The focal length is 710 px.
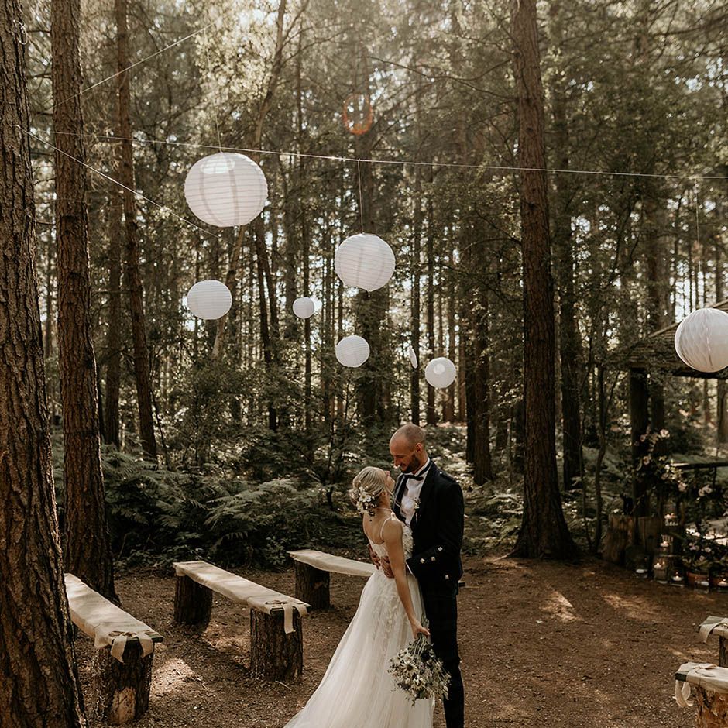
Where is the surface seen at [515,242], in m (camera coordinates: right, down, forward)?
(2.14, -1.73, 10.00)

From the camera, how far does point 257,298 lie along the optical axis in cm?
2336

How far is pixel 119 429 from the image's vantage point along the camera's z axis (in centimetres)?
1463

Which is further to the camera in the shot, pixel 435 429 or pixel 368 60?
pixel 435 429

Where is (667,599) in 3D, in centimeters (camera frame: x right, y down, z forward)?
(330, 256, 768)

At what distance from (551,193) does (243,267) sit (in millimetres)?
6315

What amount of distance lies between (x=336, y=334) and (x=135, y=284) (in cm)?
519

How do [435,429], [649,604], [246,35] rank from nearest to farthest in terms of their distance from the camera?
1. [649,604]
2. [246,35]
3. [435,429]

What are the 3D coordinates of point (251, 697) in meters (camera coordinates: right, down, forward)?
(-0.76, 2.26, 4.79)

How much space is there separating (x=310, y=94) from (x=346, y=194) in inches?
107

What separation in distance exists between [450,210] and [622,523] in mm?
5201

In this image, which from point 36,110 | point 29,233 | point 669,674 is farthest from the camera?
point 36,110

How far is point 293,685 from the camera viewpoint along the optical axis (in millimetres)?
5016

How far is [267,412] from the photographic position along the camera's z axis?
13.7 meters

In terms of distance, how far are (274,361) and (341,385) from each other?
1.60m

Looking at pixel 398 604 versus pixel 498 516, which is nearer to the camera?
pixel 398 604

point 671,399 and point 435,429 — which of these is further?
point 435,429

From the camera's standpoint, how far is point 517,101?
31.5 ft

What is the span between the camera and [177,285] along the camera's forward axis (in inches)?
765

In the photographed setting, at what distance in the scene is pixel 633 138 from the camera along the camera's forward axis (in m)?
9.55

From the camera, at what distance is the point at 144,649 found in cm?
425

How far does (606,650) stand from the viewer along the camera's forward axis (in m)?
6.06

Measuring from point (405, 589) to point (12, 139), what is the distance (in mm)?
2811
